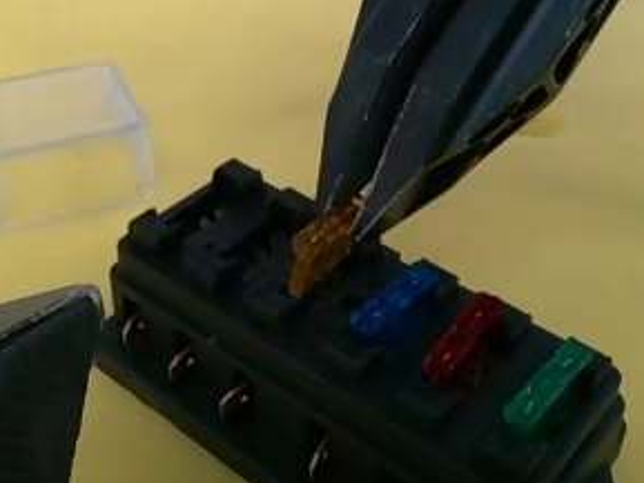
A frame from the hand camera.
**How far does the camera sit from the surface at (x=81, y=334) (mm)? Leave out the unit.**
97

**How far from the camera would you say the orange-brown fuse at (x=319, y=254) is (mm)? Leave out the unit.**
144

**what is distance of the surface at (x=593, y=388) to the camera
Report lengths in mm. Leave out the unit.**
135

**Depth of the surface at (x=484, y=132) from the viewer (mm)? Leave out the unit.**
137

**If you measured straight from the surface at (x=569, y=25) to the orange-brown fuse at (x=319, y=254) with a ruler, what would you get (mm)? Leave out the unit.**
53

